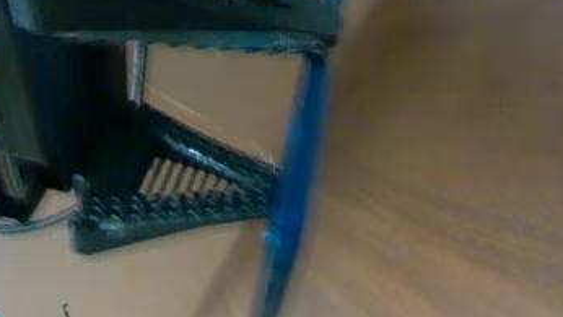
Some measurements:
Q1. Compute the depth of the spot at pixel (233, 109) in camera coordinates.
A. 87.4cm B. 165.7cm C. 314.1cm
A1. A

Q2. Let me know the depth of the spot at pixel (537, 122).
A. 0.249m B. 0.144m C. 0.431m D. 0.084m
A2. C

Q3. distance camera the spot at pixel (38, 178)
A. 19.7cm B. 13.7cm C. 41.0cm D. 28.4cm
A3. A

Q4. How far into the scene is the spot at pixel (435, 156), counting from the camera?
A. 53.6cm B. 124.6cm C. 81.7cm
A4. A

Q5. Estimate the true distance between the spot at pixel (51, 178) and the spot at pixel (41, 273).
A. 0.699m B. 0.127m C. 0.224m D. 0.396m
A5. A

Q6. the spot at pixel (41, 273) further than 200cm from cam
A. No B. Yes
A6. A

